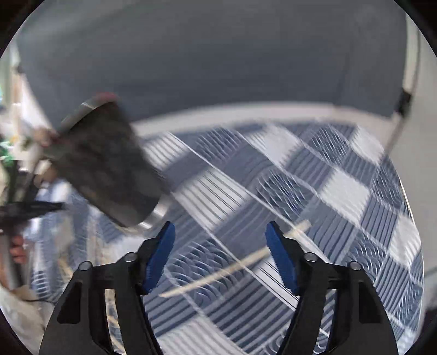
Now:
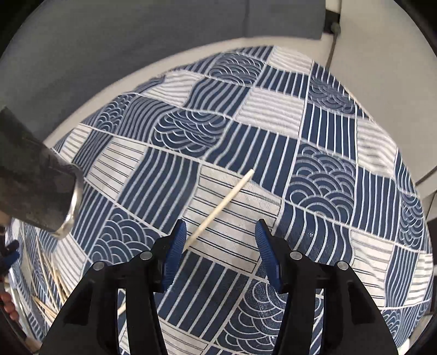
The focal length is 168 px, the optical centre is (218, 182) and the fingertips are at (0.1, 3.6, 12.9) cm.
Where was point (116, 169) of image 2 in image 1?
[214, 202]
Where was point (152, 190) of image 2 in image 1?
[249, 235]
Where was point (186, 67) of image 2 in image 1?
[286, 126]
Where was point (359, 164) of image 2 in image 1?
[388, 252]
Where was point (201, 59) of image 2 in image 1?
[298, 120]
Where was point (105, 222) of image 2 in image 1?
[191, 242]
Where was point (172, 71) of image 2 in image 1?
[274, 125]
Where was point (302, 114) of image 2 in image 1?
[364, 204]
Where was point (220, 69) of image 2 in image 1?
[314, 139]
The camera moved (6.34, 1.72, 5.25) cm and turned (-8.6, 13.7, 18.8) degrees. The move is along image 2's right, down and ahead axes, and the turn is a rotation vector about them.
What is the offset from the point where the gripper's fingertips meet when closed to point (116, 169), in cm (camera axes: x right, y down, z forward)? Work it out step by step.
Same point in image 1: (214, 202)
Lens distortion: too large to triangulate
Depth ~ 16.9 cm
Right of the camera ~ -11.7 cm
Down from the camera ~ -1.5 cm
From the fingertips = (right, down, depth) - fingertips = (-11.7, -1.5, 16.9) - (0.1, 3.6, 12.9) = (-11.8, -5.1, 4.0) cm
Between the fingers? no
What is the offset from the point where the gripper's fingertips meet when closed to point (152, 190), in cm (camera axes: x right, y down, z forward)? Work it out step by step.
Same point in image 1: (249, 235)
Lens distortion: too large to triangulate
Depth ~ 15.1 cm
Right of the camera ~ -6.2 cm
Down from the camera ~ 0.8 cm
From the fingertips = (right, down, depth) - fingertips = (-6.2, 0.8, 15.1) - (0.1, 3.6, 12.9) = (-6.3, -2.8, 2.2) cm
Between the fingers? no
